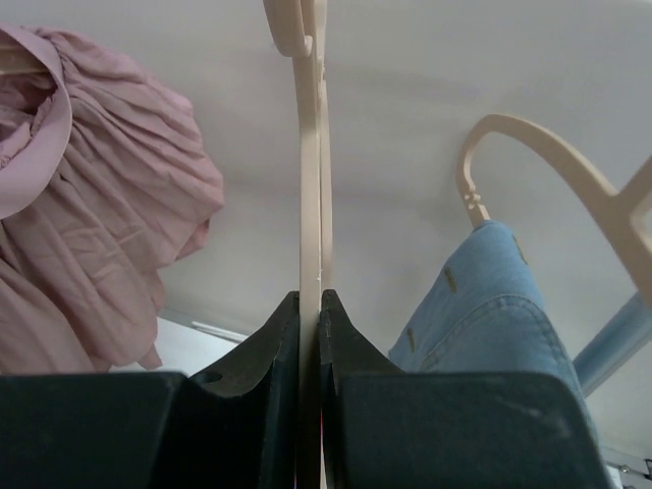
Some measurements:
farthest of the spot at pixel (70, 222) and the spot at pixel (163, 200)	The spot at pixel (163, 200)
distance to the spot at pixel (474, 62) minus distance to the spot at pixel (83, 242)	92 mm
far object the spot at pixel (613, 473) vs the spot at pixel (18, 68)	The spot at pixel (613, 473)
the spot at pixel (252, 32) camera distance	400 mm
